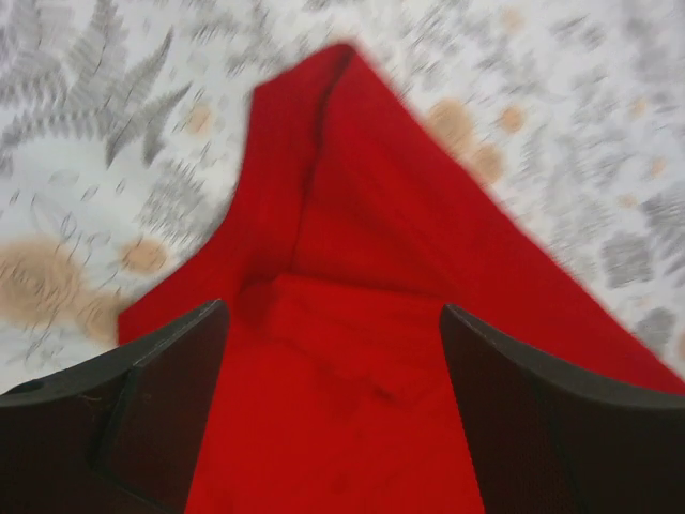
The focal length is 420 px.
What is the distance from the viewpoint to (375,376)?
28.5 centimetres

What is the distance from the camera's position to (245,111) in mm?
239

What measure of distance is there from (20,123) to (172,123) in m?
0.07

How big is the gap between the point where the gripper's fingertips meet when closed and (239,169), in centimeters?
12.8

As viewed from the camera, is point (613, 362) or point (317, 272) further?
point (613, 362)

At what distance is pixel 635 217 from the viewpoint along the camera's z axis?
365mm

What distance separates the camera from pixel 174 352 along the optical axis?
0.341 feet

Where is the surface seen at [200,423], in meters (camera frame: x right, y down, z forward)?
(-0.039, 0.048, 0.123)

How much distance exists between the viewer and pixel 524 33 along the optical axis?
0.978ft

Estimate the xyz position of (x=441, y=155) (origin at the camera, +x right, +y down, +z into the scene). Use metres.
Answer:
(0.071, -0.070, 0.278)

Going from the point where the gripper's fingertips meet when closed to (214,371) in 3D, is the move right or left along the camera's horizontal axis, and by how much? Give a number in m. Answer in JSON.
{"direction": "left", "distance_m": 0.038}

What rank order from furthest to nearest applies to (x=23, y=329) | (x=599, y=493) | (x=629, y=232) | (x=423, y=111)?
(x=629, y=232)
(x=423, y=111)
(x=23, y=329)
(x=599, y=493)

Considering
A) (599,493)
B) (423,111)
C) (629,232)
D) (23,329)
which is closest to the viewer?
(599,493)

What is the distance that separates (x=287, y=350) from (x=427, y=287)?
0.10 m

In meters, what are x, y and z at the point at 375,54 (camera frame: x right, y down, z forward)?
(0.026, -0.129, 0.261)

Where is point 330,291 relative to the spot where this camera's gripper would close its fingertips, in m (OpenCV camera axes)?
(-0.001, 0.001, 0.112)

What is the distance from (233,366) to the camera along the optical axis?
253 millimetres

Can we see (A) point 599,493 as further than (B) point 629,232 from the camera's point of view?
No

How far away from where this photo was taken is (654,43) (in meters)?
0.34

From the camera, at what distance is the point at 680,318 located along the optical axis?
1.338 feet

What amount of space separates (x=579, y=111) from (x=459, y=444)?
0.28 metres

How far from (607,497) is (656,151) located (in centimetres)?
40.8

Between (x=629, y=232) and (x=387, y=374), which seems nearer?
(x=387, y=374)

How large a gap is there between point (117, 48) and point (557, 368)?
9.50 inches

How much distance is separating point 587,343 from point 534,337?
0.06 meters

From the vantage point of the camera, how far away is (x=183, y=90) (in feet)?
0.74

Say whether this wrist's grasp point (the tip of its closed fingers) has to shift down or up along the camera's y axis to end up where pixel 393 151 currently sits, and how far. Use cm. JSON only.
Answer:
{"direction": "up", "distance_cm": 8.7}
